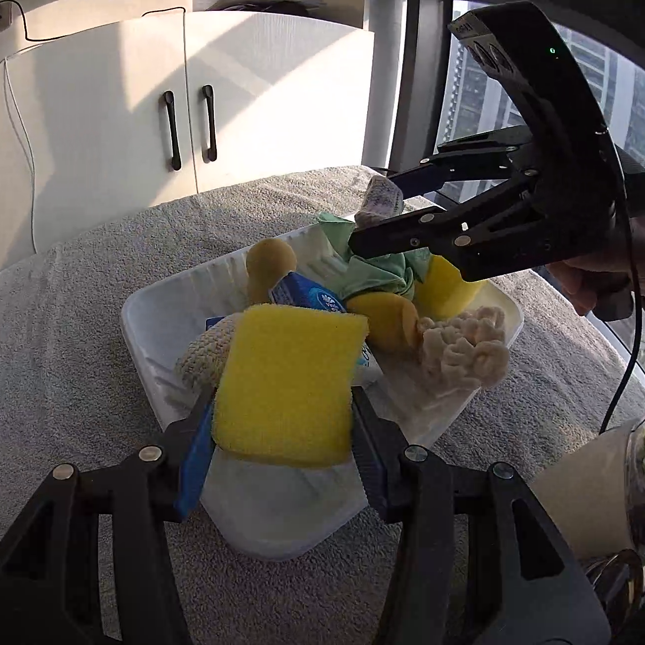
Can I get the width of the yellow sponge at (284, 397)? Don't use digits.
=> five centimetres
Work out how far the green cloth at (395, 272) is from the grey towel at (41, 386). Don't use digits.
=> twenty-eight centimetres
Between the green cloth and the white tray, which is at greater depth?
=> the green cloth
